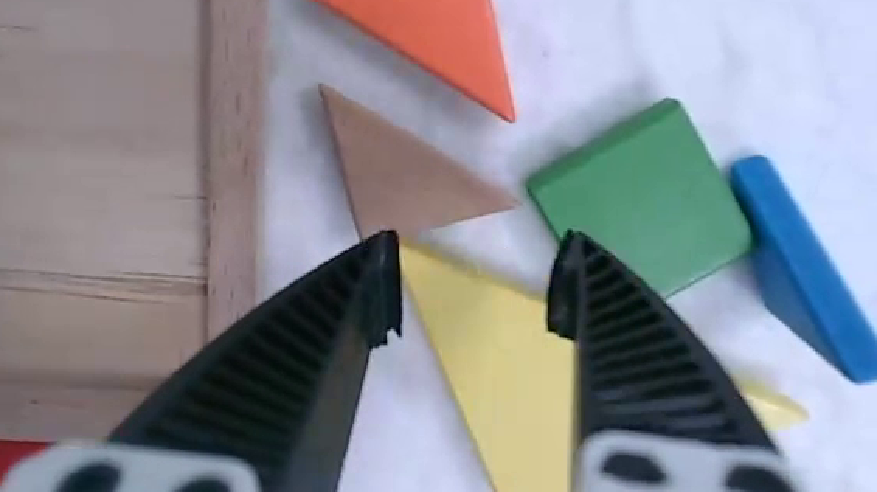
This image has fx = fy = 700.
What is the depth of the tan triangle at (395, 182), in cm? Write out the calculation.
Actual size ≈ 2.3 cm
Edge pixels: (363, 236), (420, 140)
Size in pixels = √((420 - 363)² + (236 - 140)²) = 112 px
Distance = focal length × actual size / size in pixels = 700 × 2.3 / 112 = 14.4 cm
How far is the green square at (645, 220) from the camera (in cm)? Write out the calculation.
Actual size ≈ 3.6 cm
Edge pixels: (598, 137), (685, 288)
Size in pixels = √((685 - 598)² + (288 - 137)²) = 174 px
Distance = focal length × actual size / size in pixels = 700 × 3.6 / 174 = 14.5 cm
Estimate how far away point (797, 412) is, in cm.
15.4
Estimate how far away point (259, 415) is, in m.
0.086
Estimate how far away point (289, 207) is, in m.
0.154
